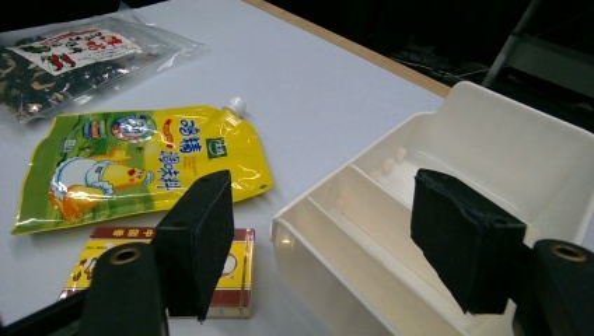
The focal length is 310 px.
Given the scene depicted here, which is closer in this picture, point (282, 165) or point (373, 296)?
point (373, 296)

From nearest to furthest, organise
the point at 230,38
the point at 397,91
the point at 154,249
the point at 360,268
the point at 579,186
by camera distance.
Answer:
the point at 154,249, the point at 360,268, the point at 579,186, the point at 397,91, the point at 230,38

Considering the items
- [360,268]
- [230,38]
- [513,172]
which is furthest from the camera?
[230,38]

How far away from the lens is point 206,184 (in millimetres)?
88

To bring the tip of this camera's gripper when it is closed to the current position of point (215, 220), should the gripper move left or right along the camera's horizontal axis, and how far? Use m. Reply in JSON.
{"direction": "left", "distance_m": 0.030}

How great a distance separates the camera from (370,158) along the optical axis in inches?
10.81

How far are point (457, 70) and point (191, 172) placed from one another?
6.722 feet

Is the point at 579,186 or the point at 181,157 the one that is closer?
the point at 579,186

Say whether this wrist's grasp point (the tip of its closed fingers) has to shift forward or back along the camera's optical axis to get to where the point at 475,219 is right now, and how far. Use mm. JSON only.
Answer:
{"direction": "back", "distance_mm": 43}

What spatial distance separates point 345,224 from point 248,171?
102mm

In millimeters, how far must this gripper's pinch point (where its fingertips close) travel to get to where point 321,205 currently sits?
138

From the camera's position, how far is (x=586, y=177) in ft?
0.747

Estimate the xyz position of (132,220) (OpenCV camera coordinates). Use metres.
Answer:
(-0.140, 0.045, 0.259)

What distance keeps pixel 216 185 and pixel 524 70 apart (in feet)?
5.991

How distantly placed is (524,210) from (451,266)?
0.268 metres

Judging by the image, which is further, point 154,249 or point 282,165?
point 282,165

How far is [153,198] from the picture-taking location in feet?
0.840

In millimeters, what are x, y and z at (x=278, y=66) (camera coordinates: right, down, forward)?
(-28, -151, 455)

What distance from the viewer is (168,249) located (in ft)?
0.220

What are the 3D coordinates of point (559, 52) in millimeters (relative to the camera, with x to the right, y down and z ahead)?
(1164, -511, 1339)

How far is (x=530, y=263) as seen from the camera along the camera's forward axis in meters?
0.064

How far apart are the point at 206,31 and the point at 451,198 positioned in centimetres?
53.7

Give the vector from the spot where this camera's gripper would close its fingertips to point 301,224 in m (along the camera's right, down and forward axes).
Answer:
(-0.005, 0.036, 0.116)

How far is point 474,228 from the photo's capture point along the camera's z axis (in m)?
0.069

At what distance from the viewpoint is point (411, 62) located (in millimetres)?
1926

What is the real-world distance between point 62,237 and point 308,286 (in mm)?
205

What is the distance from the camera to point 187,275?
68mm
